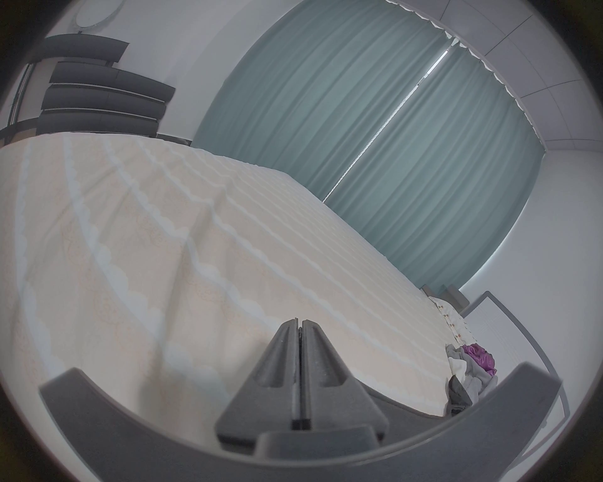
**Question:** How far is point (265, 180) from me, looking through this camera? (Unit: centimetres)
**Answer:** roughly 57.3 cm

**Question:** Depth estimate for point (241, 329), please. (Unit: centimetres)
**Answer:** roughly 11.9 cm

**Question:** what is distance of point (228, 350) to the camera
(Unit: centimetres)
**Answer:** roughly 9.9 cm

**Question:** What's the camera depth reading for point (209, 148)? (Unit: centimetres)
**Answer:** roughly 146.9 cm

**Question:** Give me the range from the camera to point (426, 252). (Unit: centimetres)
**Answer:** roughly 125.8 cm

